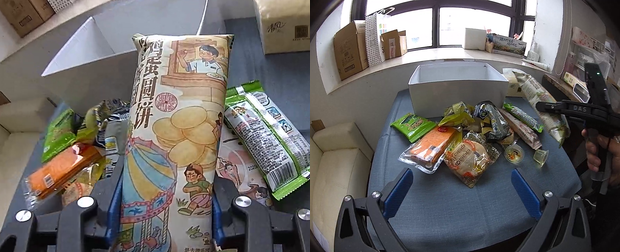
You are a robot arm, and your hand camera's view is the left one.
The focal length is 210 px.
If you stretched a string from the long green pack located at (270, 141) straight to the tissue pack located at (294, 20), how long would it be (millimeters)? Number only. -> 195
Find the depth of the long green pack located at (270, 141). Report lengths in millimeters. Number only. -> 193
distance from the long cream biscuit bag located at (177, 117) to the spot at pixel (290, 84) (millimeters)? Number only. -> 244
Say how much deeper the spot at pixel (274, 63) sits than the tissue pack located at (294, 20). Report lengths in millimeters. Number only. -> 54
In this picture, how far from the camera is the spot at pixel (54, 74) (millimeters)? Number only. -> 315
Who's closer to the camera, the spot at pixel (244, 139) or the long cream biscuit bag located at (177, 117)? -> long cream biscuit bag located at (177, 117)
How much farther off is the spot at pixel (290, 84) than the spot at pixel (57, 230) (millimeters)? Number only. -> 188
The spot at pixel (0, 2) or the spot at pixel (218, 27): which one is nearer the camera? -> spot at pixel (218, 27)
